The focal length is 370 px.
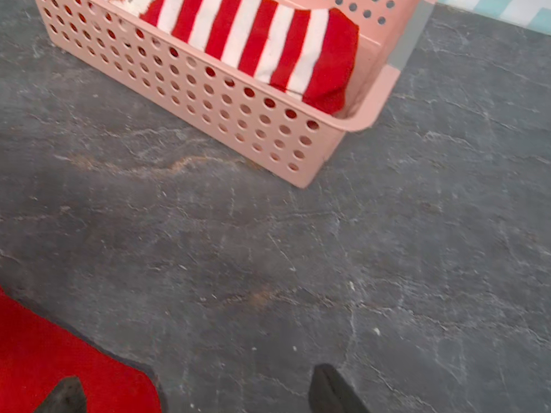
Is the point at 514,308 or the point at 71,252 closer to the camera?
the point at 71,252

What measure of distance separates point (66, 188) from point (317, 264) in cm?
19.5

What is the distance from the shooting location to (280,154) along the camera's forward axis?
279 mm

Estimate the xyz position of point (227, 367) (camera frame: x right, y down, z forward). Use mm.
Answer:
(-32, 93, 234)

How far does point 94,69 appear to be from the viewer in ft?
1.034

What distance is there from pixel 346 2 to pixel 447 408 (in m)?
0.335

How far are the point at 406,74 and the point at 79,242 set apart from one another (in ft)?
1.109

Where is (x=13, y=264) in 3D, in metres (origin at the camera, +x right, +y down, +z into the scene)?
(-0.179, 0.038, 0.224)

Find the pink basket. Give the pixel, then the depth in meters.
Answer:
[186,100], 0.282 meters

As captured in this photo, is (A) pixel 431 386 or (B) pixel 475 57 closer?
(A) pixel 431 386

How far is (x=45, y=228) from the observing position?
0.240m

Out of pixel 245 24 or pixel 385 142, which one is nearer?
pixel 245 24

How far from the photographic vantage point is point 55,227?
0.796 feet

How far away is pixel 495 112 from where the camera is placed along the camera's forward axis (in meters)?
0.399

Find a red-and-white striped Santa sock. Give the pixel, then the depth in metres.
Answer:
(232, 21), 0.306 metres

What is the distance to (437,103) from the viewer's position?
0.388 m

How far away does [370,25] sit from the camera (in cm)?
39.8

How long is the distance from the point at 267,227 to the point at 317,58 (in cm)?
13.4

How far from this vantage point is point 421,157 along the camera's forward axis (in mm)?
352
